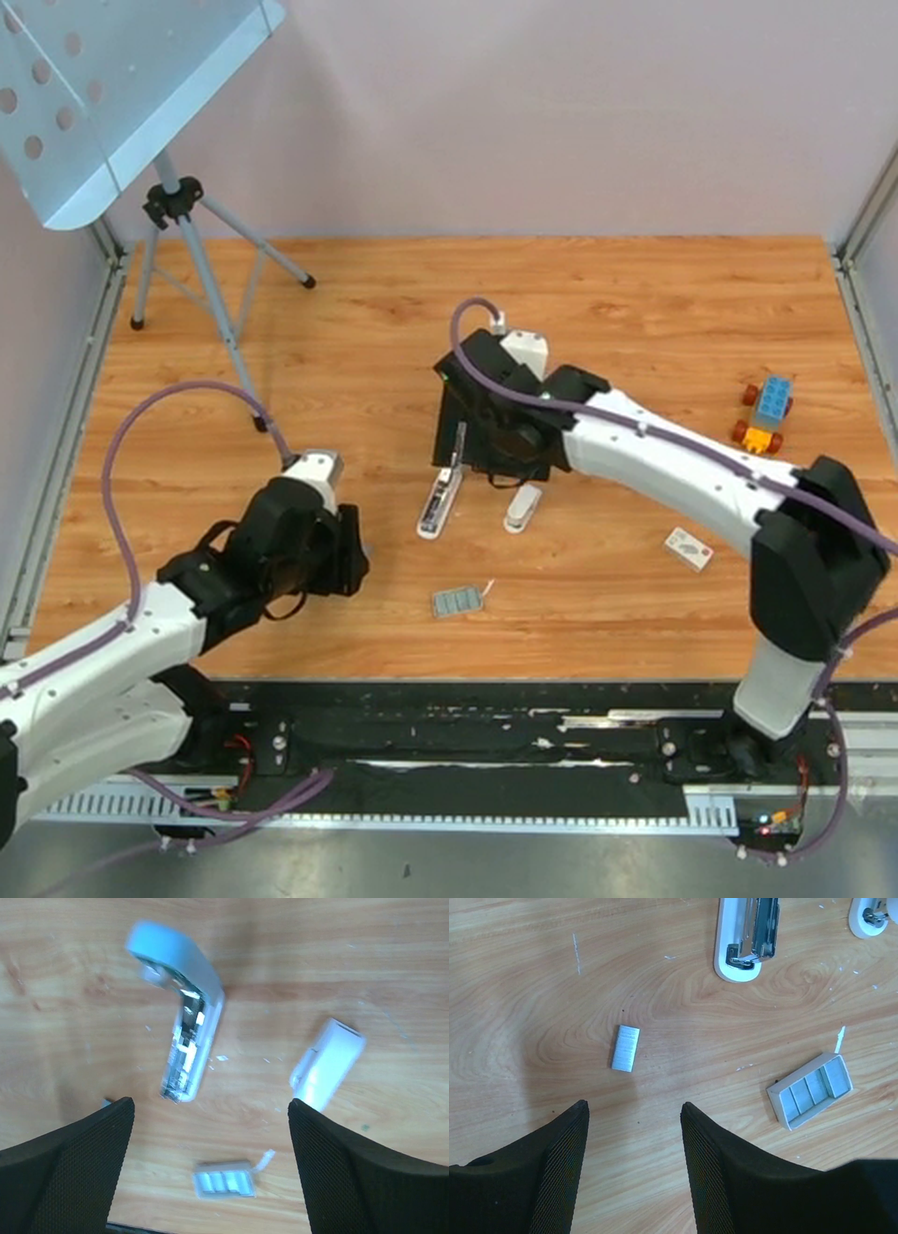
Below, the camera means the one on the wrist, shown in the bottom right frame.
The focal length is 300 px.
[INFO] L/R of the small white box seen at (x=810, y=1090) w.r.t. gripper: right
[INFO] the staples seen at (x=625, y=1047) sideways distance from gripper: 0.6 cm left
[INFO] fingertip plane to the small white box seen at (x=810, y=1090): 4.5 cm
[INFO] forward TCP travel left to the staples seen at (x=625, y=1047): 4.2 cm
